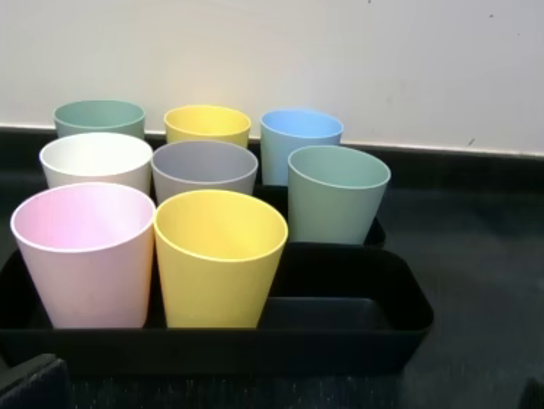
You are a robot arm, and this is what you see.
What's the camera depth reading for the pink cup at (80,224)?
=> 29.1 cm
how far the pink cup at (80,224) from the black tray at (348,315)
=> 19.6 cm
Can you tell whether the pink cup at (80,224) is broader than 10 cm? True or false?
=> false
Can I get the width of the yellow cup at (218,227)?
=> 6.6 cm
